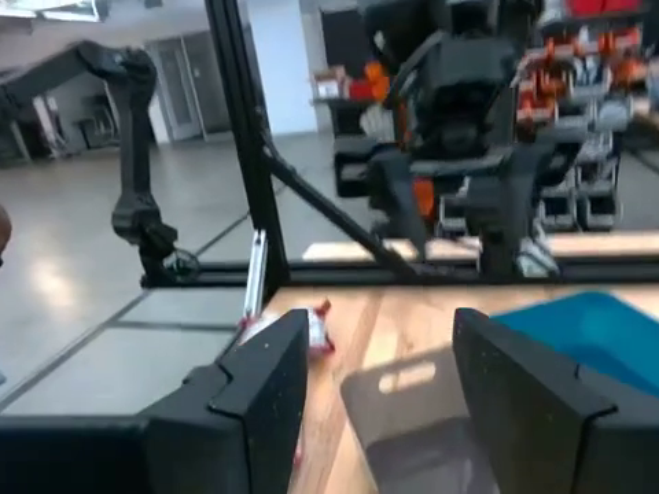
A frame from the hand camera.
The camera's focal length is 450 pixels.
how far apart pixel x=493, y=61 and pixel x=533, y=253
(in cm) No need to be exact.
44cm
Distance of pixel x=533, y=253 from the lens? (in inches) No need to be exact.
26in
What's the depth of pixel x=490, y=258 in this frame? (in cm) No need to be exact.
65cm
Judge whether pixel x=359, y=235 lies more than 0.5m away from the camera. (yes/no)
yes
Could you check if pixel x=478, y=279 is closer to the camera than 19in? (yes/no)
no
